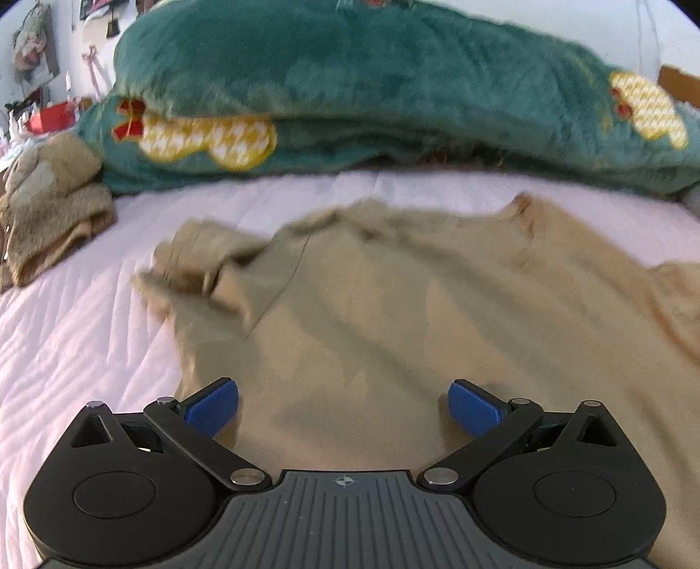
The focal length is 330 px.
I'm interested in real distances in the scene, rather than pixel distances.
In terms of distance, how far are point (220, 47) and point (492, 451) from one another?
0.461 meters

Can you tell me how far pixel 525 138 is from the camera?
40.1 centimetres

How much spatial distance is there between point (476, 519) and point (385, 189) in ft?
1.309

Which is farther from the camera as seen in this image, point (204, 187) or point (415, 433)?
point (204, 187)

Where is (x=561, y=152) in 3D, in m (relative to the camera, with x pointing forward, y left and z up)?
(0.416, -0.358, 0.243)

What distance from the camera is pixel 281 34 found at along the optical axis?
302 mm

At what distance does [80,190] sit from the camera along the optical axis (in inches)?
15.40

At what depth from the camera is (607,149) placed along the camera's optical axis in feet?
1.291

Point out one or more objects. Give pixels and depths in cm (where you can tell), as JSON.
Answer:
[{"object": "tan T-shirt", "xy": [394, 315]}, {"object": "green blanket", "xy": [350, 88], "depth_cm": 33.3}, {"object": "pink quilted bed", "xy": [65, 342], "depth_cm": 20.5}]

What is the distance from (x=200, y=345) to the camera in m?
0.169

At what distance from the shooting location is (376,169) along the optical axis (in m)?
0.454

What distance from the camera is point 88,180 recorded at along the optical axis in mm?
414

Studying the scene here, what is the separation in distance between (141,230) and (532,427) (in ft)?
1.412

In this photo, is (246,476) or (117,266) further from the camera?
(117,266)

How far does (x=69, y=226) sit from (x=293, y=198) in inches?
12.29

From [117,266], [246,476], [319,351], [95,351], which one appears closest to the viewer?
[246,476]

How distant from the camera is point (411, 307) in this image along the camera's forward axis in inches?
7.60

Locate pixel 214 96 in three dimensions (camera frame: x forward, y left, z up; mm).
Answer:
(335, 164, 258)
